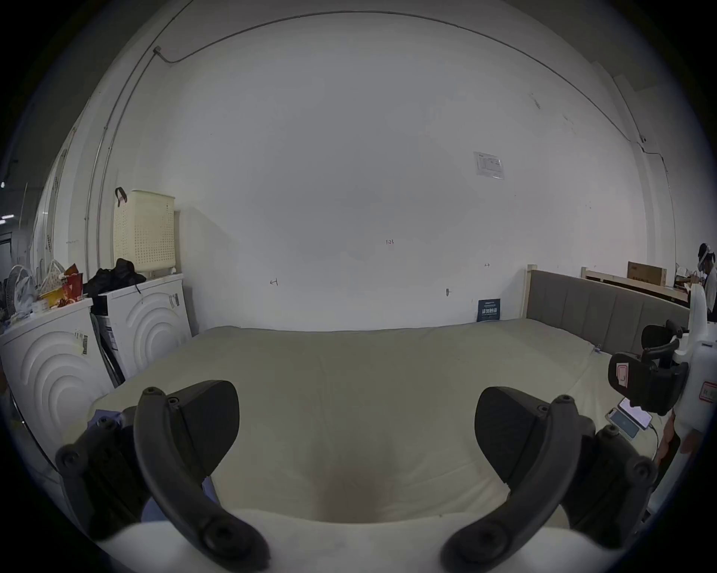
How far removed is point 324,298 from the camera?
3.686 ft

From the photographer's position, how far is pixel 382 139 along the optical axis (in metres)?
0.98

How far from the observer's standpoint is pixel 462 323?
116.5cm

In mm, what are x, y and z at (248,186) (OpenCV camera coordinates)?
(-630, -574, 1011)

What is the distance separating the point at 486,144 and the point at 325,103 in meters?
1.02

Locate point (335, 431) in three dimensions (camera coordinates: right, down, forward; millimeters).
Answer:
(-57, 343, 425)

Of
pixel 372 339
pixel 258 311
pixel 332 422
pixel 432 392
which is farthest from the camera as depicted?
pixel 258 311

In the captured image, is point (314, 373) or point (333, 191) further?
point (333, 191)

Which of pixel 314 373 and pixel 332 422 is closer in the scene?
pixel 332 422

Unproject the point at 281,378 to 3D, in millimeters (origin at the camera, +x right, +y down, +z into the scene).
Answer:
(-264, 308, 646)

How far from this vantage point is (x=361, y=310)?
1137mm

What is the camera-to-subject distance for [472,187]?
1034mm

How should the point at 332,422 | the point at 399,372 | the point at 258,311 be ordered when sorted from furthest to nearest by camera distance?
the point at 258,311 → the point at 399,372 → the point at 332,422

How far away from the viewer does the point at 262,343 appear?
0.92m

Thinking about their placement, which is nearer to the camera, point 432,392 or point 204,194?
point 432,392

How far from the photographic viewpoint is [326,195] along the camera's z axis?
1.03 meters

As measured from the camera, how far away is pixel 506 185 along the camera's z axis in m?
1.03

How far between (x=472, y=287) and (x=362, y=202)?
78.9 centimetres

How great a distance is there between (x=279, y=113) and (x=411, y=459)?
1.64 metres

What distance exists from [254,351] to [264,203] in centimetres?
77.4

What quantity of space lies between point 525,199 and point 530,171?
24.2 centimetres

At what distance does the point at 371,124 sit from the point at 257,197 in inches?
30.10

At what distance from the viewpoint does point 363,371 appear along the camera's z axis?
2.293ft
